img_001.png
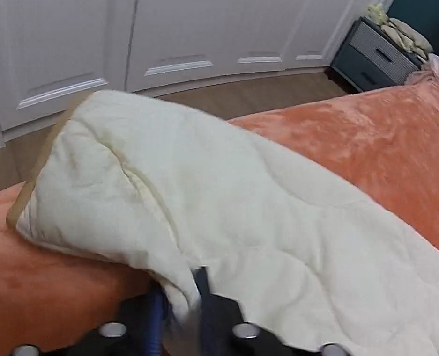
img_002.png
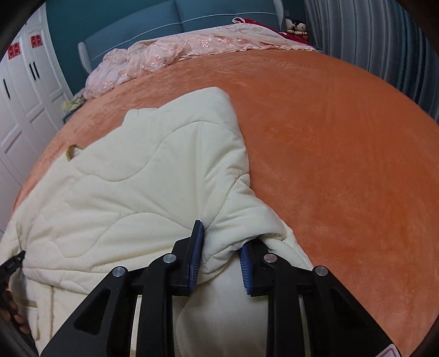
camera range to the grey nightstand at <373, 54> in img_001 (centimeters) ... 130.6
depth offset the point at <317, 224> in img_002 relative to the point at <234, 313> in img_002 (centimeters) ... 4.4
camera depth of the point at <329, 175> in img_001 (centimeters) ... 18.0
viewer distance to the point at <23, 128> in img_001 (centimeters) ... 68.9
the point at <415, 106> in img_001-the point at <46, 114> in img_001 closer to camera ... point at <415, 106> in img_001
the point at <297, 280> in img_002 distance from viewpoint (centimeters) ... 6.5
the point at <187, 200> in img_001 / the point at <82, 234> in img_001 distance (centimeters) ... 5.2
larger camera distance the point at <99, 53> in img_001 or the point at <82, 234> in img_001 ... point at <99, 53> in img_001
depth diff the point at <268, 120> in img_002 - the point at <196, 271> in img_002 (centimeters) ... 15.2
